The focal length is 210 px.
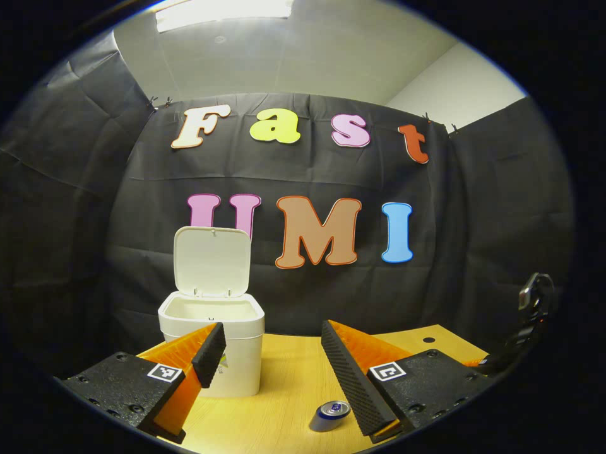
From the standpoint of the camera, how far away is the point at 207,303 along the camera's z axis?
41.7 centimetres

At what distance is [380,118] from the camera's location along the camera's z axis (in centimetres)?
81.9

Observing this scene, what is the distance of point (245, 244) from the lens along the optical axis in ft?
1.531

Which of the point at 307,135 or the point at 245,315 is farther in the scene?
the point at 307,135

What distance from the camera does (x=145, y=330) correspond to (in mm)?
592

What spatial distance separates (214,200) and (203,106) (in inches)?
26.00

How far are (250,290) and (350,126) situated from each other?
0.927 metres

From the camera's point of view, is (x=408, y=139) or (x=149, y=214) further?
(x=408, y=139)

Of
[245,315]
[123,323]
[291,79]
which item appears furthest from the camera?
[291,79]

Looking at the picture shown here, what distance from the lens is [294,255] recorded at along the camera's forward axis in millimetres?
734

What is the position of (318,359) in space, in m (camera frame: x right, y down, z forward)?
(0.068, 0.477, 0.507)

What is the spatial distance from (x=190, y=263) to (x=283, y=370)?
0.434 m

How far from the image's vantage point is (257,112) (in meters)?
0.806

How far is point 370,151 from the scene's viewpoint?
797mm

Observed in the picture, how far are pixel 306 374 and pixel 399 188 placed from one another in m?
0.858

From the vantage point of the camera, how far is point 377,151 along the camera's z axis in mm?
799

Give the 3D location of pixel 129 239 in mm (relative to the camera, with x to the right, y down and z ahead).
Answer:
(-764, 61, 635)

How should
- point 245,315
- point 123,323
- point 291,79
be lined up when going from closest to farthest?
point 245,315 → point 123,323 → point 291,79

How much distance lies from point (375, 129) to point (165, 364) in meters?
1.060

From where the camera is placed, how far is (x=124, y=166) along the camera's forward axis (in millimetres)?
651

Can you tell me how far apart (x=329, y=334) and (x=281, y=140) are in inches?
33.28

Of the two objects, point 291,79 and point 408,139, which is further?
point 291,79

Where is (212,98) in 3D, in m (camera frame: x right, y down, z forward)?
(-0.472, -0.830, 0.812)
